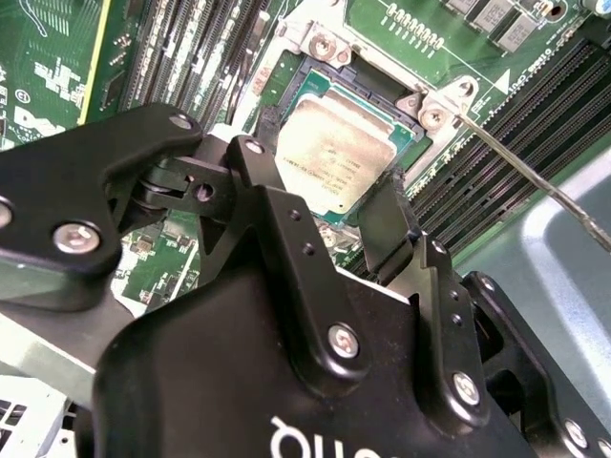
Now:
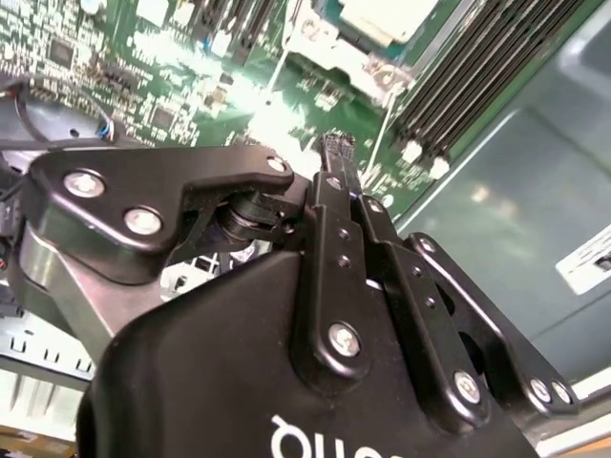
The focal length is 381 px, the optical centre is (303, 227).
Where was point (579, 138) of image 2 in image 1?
hidden
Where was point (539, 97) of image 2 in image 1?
[499, 269]
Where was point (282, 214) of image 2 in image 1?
moved
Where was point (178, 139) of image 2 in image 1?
hidden
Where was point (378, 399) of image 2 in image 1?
on the gripper
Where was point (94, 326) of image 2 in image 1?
on the gripper
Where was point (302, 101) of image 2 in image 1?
hidden
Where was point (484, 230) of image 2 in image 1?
hidden
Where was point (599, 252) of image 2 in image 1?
out of view
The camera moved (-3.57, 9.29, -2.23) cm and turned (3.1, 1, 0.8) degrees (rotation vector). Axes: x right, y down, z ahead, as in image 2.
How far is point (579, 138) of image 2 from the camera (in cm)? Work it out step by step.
Same point in image 1: hidden, so can't triangulate
Depth by eye ≈ 16.0 cm
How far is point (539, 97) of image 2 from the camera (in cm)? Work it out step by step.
Same point in image 1: (499, 269)
Lens distortion: small
Without the rotation = (499, 269) rotated by (-3.1, -1, -0.8) degrees = (493, 287)
Disparity in y = 287 − 97 = 190 px
Pixels from centre = 287 − 227 = 60 px
Depth = (focal length × move down − pixels from centre × move ahead) ÷ disparity = (381 × 9.29 − 60 × (-2.23)) ÷ 190 = (3539.49 − (-133.8)) ÷ 190 = 3673.29 ÷ 190 = 19.3 cm
